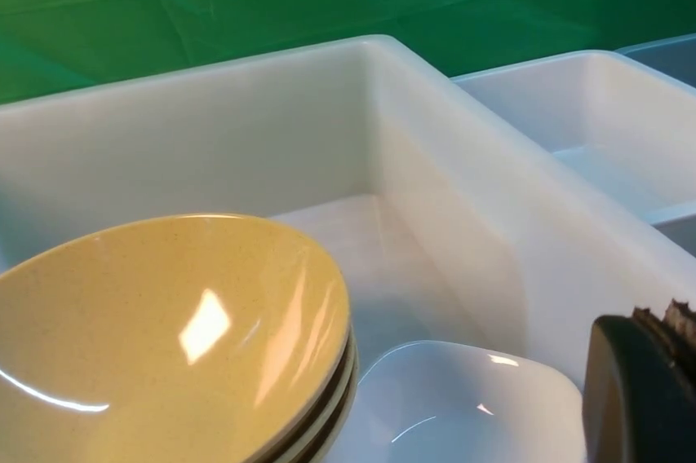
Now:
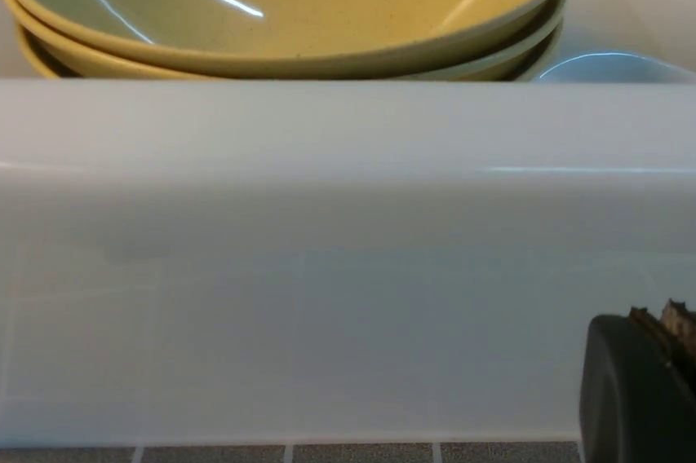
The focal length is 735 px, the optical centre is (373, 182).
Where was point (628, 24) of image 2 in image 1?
[429, 281]
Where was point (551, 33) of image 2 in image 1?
[344, 389]
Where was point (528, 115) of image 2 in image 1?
out of view
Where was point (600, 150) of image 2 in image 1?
out of view
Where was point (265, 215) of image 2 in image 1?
out of view
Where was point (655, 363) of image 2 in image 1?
on the gripper
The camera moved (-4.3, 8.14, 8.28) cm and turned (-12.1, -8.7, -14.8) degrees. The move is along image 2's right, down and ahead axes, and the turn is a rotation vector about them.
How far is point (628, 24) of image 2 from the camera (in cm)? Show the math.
Same point in image 1: (429, 281)
Lens distortion: small
With the camera's turn undone = (429, 281) rotated by (12.1, 8.7, 14.8) degrees = (534, 153)
Shift in y = 153 − 24 = 129 px
Pixels from centre = 153 − 182 = -29 px
Depth = (focal length × move down − pixels from centre × move ahead) / shift = (735 × 8.14 − (-29) × 8.28) / 129 = (5982.9 − (-240.12)) / 129 = 6223.02 / 129 = 48.2 cm
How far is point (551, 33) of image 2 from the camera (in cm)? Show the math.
Same point in image 1: (344, 389)
Lens distortion: small
With the camera's turn undone = (344, 389) rotated by (12.1, 8.7, 14.8) degrees = (423, 231)
Shift in y = 231 − 33 = 198 px
Pixels from centre = 231 − 182 = 49 px
Depth = (focal length × move down − pixels from centre × move ahead) / shift = (735 × 8.14 − 49 × 8.28) / 198 = (5982.9 − 405.72) / 198 = 5577.18 / 198 = 28.2 cm
